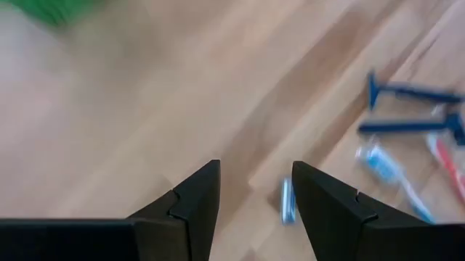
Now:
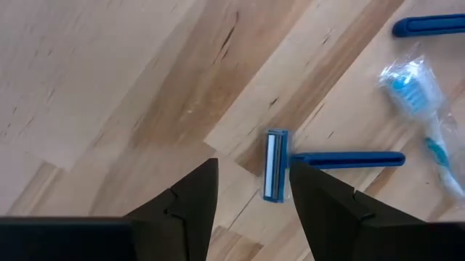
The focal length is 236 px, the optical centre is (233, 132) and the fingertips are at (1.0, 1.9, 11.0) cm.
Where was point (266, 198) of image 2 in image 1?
[283, 223]
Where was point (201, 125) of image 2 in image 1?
[246, 173]
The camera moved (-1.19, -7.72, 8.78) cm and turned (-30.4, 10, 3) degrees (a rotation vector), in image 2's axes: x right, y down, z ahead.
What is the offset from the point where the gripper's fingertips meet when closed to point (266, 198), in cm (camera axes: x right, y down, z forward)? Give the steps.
In image 1: (283, 223)
Lens distortion: small
Corrected for the turn = (283, 223) rotated by (30.4, -10, -3) degrees = (240, 91)
Shift in y = 91 - 198 = -107 px
Pixels from centre = 91 - 132 = -41 px
Depth = (focal length · move down - pixels from centre · move ahead) / shift = (236 · (-7.72) - (-41) · 8.78) / (-107) = (-1821.92 - (-359.98)) / (-107) = -1461.94 / (-107) = 13.7 cm
Right of the camera = (x - centre x) · depth / focal length = (266 - 233) · 13.7 / 236 = 1.9 cm
Down from the camera = (y - centre y) · depth / focal length = (198 - 132) · 13.7 / 236 = 3.8 cm
From the fingertips = (right, down, depth) - fingertips = (1.9, 3.8, 13.7) - (1.0, 1.9, 11.0) = (0.9, 1.9, 2.7) cm
Between the fingers? no
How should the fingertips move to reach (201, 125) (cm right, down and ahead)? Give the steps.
In image 1: (246, 173)
Lens distortion: small
Corrected for the turn = (246, 173) rotated by (30.4, -10, -3) degrees = (202, 43)
Shift in y = 43 - 125 = -82 px
Pixels from centre = 43 - 132 = -89 px
Depth = (focal length · move down - pixels from centre · move ahead) / shift = (236 · (-7.72) - (-89) · 8.78) / (-82) = (-1821.92 - (-781.42)) / (-82) = -1040.5 / (-82) = 12.7 cm
Right of the camera = (x - centre x) · depth / focal length = (201 - 233) · 12.7 / 236 = -1.7 cm
Down from the camera = (y - centre y) · depth / focal length = (125 - 132) · 12.7 / 236 = -0.4 cm
From the fingertips = (right, down, depth) - fingertips = (-1.7, -0.4, 12.7) - (1.0, 1.9, 11.0) = (-2.7, -2.3, 1.7) cm
Between the fingers? no
